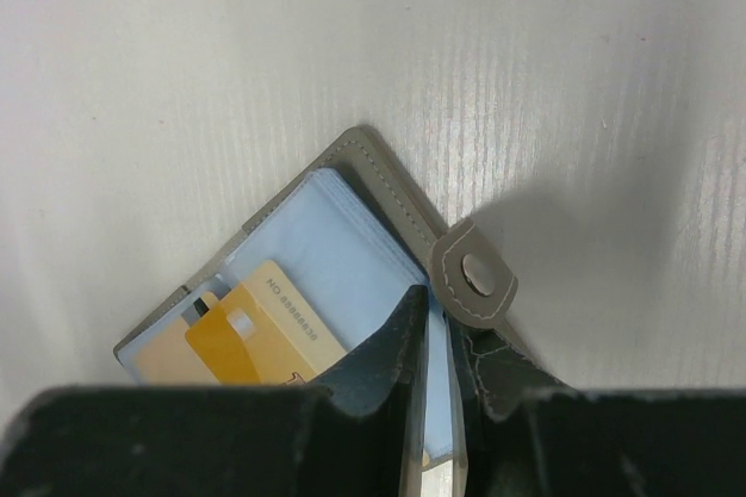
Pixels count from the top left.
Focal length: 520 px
[request] Could you estimate how far the wallet is from the camera in centimetres?
[reply] 16.8
[request] Check whether the end effector's approach axis comes within 3 cm of the wallet.
[reply] No
